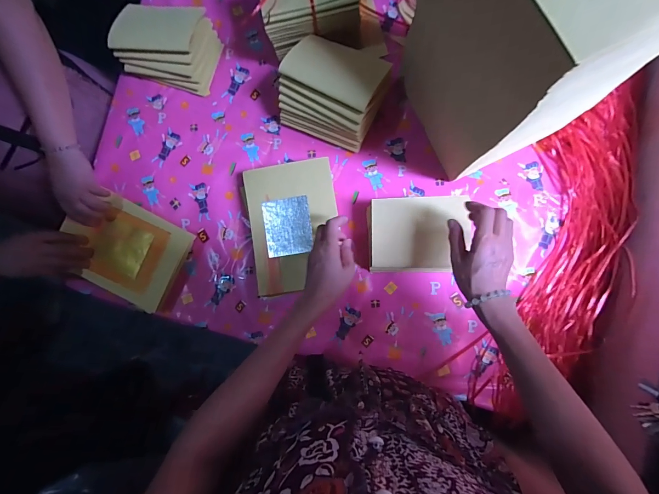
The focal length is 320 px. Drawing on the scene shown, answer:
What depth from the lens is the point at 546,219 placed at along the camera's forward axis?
1.899 ft

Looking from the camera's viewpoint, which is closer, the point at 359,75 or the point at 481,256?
the point at 481,256

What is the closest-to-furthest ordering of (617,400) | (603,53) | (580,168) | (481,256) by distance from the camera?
(603,53) → (481,256) → (617,400) → (580,168)

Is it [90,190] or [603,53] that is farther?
[90,190]

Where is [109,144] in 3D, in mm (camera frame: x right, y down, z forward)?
(-443, -206, 645)

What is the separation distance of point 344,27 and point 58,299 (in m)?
1.705

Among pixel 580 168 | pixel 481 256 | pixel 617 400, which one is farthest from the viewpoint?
pixel 580 168

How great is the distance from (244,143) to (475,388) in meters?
0.621

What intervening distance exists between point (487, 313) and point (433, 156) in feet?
1.069

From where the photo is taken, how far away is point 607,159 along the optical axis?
0.552 m

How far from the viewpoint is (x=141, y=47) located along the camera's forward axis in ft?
1.992

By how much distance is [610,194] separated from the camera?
0.543m

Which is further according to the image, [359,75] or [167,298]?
[167,298]

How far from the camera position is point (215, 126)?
0.640 m

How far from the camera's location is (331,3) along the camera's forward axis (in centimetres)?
51.6

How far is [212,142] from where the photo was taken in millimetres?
638

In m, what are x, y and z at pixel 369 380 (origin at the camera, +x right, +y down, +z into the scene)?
(0.055, 0.184, 0.441)

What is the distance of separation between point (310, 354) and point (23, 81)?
0.628 meters

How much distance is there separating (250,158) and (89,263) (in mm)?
365

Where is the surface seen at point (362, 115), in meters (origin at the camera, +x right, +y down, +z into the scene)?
(0.054, -0.215, 0.524)

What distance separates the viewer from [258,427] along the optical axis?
1.205 ft

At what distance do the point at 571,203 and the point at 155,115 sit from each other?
80.8 cm

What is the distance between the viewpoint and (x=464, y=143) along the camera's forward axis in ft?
1.597
